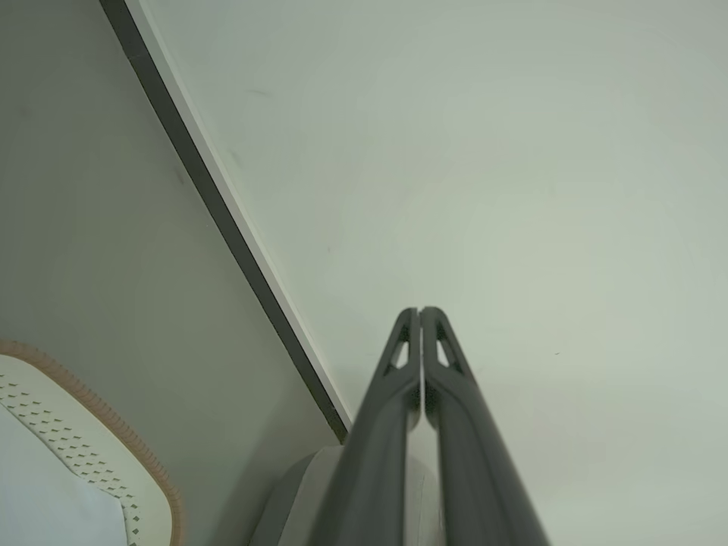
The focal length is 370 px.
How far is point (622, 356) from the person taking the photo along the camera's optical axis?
2.274 ft

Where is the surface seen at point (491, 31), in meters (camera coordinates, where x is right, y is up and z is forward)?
(0.174, 0.334, 0.497)

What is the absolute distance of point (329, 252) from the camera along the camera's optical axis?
0.73 m

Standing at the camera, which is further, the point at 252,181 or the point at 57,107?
the point at 252,181

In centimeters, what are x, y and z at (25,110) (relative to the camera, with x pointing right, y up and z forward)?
(-40.8, 19.7, 48.2)

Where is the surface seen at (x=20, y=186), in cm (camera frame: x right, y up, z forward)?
(-39.8, 10.1, 46.4)

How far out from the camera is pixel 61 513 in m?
0.38

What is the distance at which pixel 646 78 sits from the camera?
471mm

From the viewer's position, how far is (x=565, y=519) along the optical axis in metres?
1.00

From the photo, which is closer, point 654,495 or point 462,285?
point 462,285

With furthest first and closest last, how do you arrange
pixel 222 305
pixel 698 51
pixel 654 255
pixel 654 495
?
1. pixel 654 495
2. pixel 222 305
3. pixel 654 255
4. pixel 698 51

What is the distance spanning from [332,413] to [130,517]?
58.8 cm

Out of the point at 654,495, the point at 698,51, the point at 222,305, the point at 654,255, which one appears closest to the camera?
the point at 698,51

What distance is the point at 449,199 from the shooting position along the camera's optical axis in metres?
0.62

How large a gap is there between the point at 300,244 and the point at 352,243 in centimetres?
10.2

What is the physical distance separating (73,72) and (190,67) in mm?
154

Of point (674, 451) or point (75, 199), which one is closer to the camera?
point (75, 199)

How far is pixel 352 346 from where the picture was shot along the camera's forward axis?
0.84m

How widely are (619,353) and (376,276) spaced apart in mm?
528

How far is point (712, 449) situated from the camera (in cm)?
76.0

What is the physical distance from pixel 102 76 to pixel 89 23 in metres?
0.08

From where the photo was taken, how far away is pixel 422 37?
522 millimetres

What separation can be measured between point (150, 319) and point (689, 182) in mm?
861
